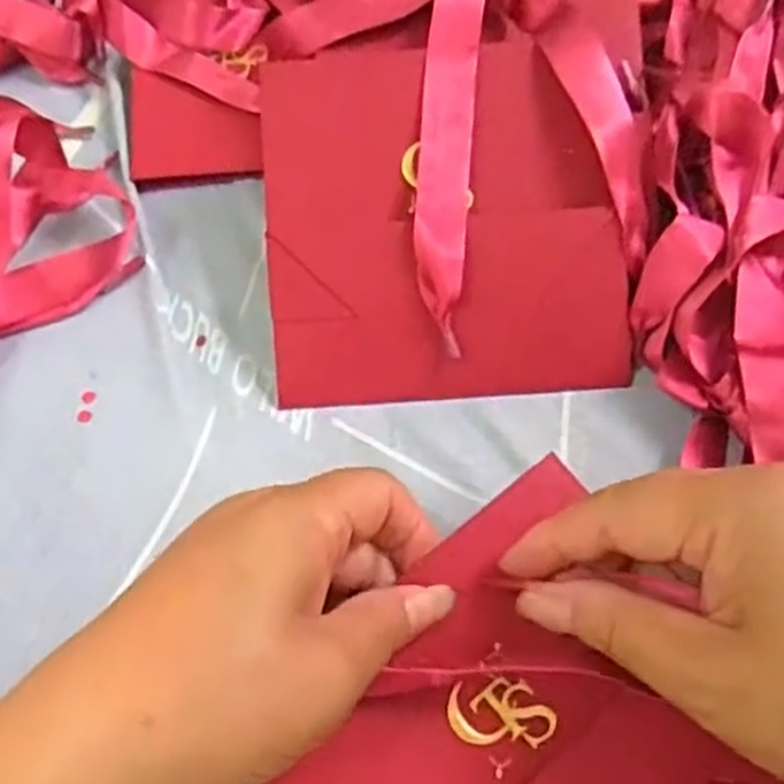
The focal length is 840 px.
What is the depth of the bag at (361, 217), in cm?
32.8
